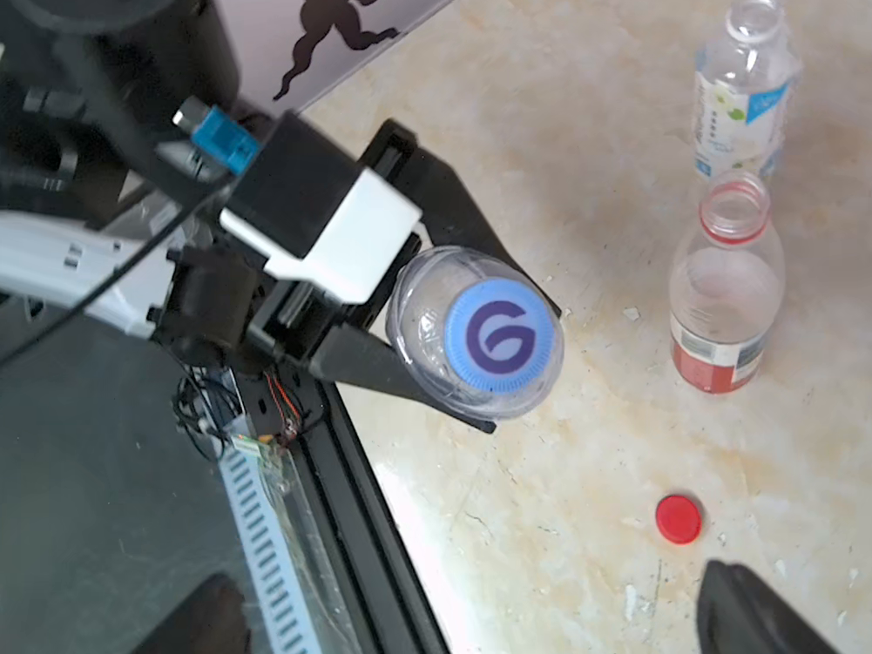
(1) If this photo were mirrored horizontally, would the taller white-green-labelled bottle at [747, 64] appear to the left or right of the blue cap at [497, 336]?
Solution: left
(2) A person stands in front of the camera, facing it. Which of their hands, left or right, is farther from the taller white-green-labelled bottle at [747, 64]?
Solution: right
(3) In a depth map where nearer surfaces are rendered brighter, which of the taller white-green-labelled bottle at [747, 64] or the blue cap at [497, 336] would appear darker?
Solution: the taller white-green-labelled bottle
